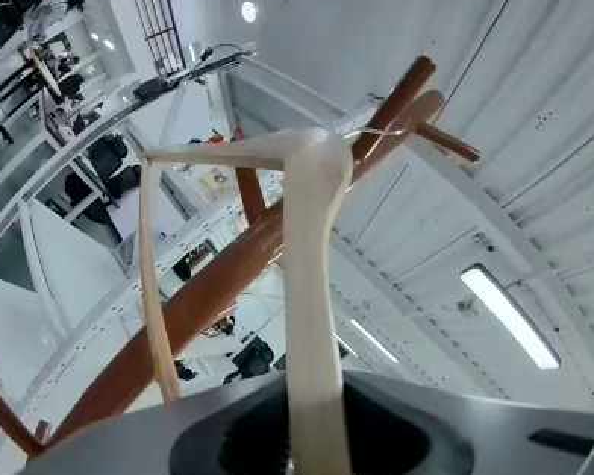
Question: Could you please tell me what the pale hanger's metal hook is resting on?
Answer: The brown wooden rack

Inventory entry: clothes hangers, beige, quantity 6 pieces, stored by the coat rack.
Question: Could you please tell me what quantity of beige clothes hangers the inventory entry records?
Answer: The entry records 6 pieces.

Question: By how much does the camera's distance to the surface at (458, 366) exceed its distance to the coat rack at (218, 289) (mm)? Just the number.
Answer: 2268

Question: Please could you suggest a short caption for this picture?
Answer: Hanger on a wooden rack, seen from below

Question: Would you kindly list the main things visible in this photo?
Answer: A pale hanger, a brown wooden rack, ceiling lights, white beams, black chairs and part of a grey gripper are in view.

